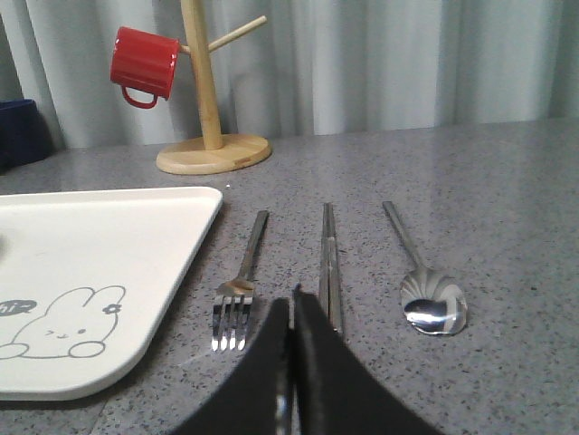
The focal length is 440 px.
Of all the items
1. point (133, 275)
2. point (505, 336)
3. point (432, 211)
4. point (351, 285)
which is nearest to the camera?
point (505, 336)

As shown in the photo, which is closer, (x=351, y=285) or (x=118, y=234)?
(x=351, y=285)

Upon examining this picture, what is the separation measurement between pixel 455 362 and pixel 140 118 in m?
0.587

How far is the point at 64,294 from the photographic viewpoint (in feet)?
1.014

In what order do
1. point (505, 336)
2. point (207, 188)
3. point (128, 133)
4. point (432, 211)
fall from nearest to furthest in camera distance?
1. point (505, 336)
2. point (432, 211)
3. point (207, 188)
4. point (128, 133)

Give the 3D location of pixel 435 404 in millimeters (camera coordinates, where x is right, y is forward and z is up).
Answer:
(68, 204, -90)

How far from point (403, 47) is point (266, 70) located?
19.1 cm

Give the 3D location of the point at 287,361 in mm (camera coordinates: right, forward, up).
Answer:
(0, 85, -29)

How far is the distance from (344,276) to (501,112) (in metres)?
0.462

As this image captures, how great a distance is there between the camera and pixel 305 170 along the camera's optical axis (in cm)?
51.5

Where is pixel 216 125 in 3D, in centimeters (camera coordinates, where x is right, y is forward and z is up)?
(-9.0, 57.4, 10.5)

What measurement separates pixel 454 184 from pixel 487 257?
14.1 cm

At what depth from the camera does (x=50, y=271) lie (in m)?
0.342

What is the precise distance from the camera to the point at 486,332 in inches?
9.70

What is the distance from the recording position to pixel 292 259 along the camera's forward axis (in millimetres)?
333

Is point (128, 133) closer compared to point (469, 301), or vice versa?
point (469, 301)

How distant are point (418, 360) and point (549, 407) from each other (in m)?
0.059

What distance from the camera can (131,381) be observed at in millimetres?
231

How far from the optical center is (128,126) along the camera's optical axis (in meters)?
0.693

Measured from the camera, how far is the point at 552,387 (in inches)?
8.21

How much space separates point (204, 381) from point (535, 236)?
26.2 cm

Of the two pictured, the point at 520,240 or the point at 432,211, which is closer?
the point at 520,240

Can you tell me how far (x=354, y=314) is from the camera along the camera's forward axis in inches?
10.56
